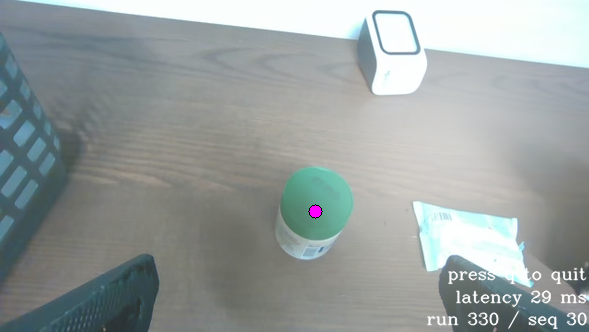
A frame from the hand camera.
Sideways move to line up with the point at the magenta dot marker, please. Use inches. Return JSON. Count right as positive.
{"right_in": 0.6}
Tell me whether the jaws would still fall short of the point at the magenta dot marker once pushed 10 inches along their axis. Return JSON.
{"result": false}
